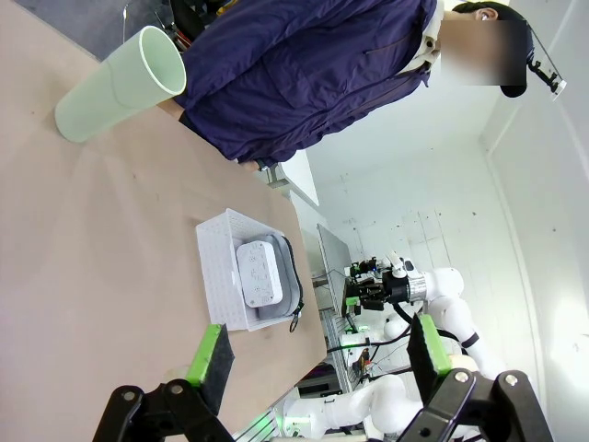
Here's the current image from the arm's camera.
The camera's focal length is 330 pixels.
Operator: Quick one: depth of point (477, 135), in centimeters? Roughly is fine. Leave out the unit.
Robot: 322
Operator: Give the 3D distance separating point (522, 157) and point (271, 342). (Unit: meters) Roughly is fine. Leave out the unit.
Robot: 2.92
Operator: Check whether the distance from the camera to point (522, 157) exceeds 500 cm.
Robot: Nope.
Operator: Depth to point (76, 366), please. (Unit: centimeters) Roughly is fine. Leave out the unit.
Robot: 28
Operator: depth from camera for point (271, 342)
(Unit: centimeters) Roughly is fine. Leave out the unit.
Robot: 76
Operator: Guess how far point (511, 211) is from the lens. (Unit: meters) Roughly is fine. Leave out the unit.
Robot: 3.00
